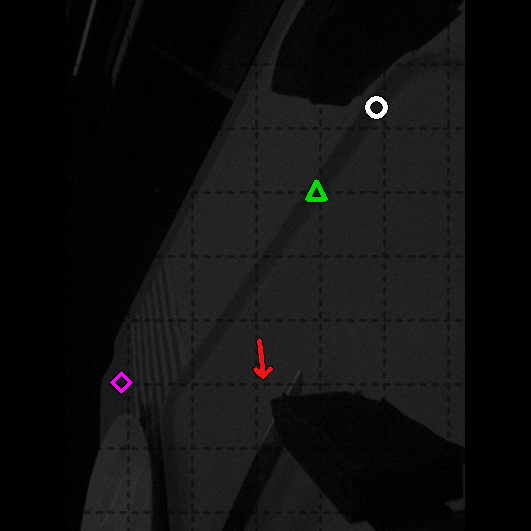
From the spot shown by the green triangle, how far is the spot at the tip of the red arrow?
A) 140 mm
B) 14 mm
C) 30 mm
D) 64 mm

A) 140 mm

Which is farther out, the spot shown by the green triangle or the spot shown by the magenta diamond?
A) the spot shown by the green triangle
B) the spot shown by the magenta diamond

B) the spot shown by the magenta diamond

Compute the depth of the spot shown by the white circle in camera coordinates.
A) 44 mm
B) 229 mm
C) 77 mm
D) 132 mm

B) 229 mm

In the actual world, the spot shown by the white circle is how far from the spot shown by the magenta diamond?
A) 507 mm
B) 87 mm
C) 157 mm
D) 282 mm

A) 507 mm

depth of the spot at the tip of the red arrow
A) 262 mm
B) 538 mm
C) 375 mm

A) 262 mm

